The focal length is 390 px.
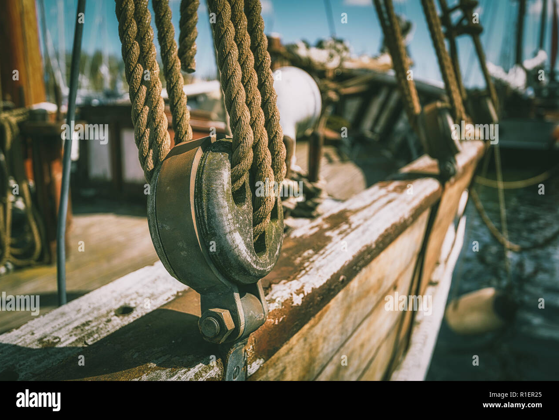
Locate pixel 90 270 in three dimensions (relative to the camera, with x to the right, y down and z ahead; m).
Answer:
(-1.29, 0.41, 2.64)

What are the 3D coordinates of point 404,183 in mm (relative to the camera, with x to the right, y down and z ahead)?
(804, -172, 2489)

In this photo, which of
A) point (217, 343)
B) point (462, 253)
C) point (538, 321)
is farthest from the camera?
point (462, 253)

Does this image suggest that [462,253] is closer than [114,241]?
No

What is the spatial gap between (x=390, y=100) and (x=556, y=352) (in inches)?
193

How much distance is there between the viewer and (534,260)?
7.55 meters

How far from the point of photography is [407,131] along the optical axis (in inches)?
230

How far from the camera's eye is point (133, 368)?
804mm

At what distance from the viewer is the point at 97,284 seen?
8.01 feet

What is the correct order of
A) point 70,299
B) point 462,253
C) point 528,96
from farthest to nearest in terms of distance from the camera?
point 528,96
point 462,253
point 70,299

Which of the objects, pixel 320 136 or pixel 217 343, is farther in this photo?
pixel 320 136

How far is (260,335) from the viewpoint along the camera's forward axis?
1033 mm

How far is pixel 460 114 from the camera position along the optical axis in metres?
2.50

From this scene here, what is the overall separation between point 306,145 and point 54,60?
24.8 feet

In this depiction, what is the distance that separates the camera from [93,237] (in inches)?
127

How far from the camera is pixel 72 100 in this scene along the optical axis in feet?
4.34

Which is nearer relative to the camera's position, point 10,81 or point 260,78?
point 260,78

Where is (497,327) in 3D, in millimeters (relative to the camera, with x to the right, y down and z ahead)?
(2928, 1577, 5206)

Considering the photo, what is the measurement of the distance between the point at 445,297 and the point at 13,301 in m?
3.93

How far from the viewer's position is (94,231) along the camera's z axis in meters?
3.34

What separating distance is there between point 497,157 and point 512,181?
1335 centimetres

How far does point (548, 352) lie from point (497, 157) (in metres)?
2.81

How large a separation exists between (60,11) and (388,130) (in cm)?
1400
